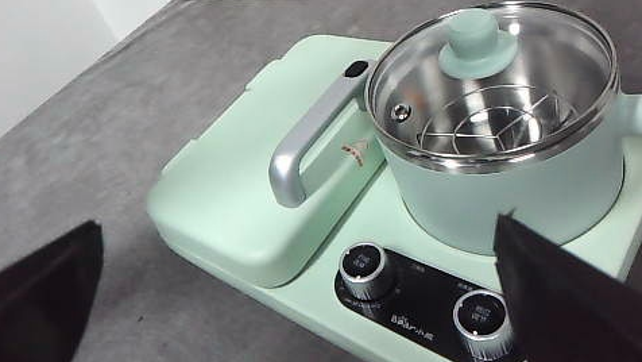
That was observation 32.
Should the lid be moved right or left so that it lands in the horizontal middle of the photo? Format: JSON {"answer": "left"}
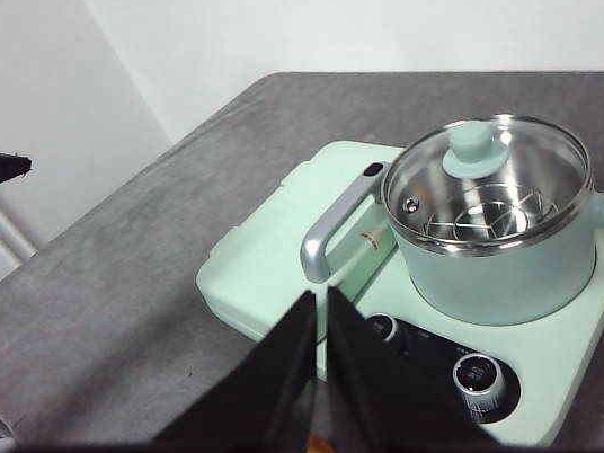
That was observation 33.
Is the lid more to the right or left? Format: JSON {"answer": "right"}
